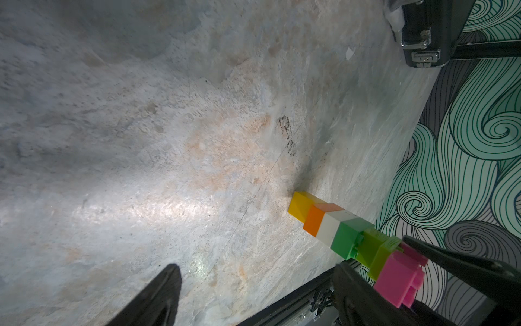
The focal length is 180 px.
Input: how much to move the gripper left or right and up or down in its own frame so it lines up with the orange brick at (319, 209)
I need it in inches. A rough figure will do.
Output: Shift 3 in right and 2 in down.
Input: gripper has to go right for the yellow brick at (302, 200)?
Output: Yep
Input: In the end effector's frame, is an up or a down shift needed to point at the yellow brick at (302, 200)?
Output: Move down.
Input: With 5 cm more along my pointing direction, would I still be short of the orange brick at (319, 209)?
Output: Yep
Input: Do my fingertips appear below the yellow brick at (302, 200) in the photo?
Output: Yep.
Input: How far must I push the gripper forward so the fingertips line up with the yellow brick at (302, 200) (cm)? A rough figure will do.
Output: 14 cm ahead.
